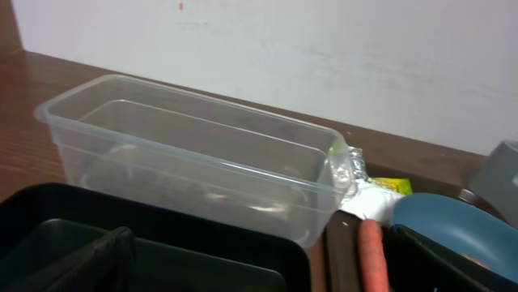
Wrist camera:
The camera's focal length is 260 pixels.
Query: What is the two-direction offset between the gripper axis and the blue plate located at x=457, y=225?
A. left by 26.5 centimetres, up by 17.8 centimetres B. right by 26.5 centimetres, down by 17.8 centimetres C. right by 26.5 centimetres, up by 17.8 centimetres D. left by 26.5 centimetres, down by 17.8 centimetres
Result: B.
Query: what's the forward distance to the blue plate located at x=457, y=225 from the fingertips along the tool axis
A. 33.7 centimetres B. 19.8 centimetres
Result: B.
